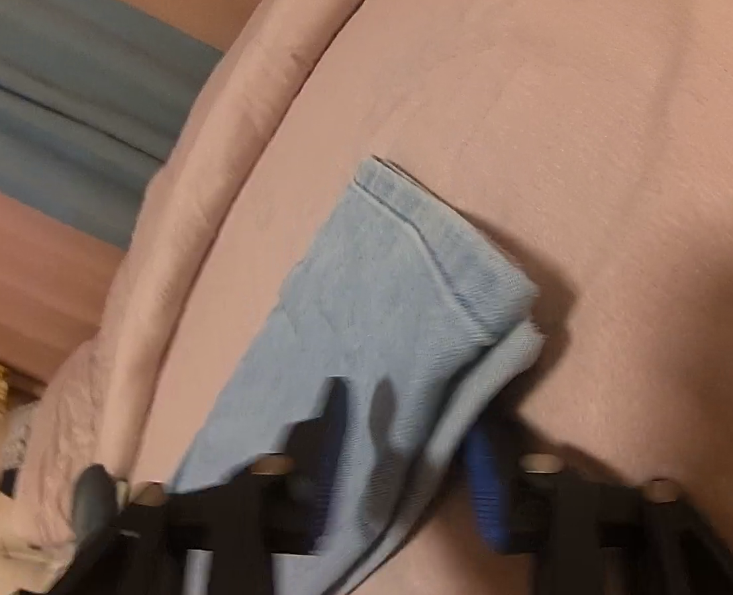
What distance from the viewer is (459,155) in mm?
156

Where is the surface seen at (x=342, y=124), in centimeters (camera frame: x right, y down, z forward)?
(-2.0, -12.6, 27.9)

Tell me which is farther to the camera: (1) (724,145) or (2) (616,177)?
(2) (616,177)

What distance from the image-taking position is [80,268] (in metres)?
1.17

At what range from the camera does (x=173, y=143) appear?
1084 millimetres

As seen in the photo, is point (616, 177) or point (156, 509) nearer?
point (156, 509)

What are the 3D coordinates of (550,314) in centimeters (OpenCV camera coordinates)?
(4.9, 0.5, 10.1)

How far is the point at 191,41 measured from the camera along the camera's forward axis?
3.126ft

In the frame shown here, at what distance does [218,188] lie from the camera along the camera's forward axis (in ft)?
1.47

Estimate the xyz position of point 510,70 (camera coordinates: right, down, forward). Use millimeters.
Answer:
(60, -97, 146)

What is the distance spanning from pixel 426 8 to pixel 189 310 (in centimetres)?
44.7

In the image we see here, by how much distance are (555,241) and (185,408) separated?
412 mm

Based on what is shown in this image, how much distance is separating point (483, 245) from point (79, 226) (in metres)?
1.42

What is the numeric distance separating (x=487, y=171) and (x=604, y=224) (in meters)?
0.06

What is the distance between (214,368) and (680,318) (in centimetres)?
34.3

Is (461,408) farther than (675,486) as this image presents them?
Yes

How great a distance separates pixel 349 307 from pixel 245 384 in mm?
113

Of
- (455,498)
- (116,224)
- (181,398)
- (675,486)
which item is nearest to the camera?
(675,486)

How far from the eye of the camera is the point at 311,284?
0.671 feet

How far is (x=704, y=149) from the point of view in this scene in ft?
0.23

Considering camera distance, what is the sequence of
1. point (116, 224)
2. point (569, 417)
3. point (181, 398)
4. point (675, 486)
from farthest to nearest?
point (116, 224), point (181, 398), point (569, 417), point (675, 486)

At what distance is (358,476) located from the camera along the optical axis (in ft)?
0.44

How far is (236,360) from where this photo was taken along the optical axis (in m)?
0.29
